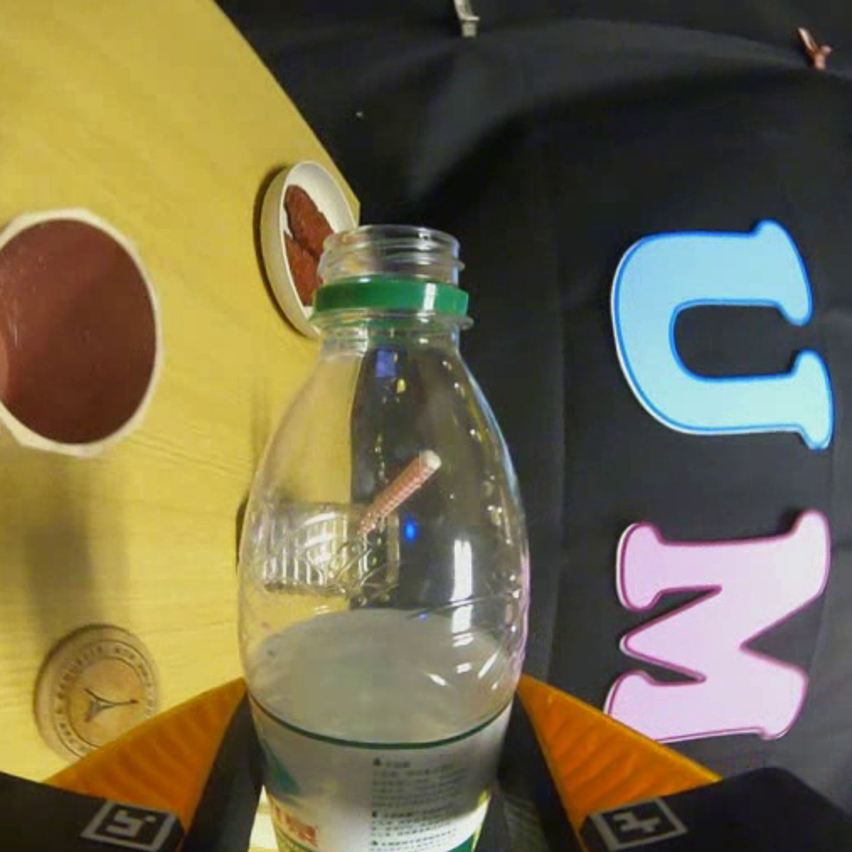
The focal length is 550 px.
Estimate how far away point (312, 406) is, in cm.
10.3
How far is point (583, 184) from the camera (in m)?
0.653
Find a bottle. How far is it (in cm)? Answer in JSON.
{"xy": [383, 583], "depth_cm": 9.5}
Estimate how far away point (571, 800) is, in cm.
7.9
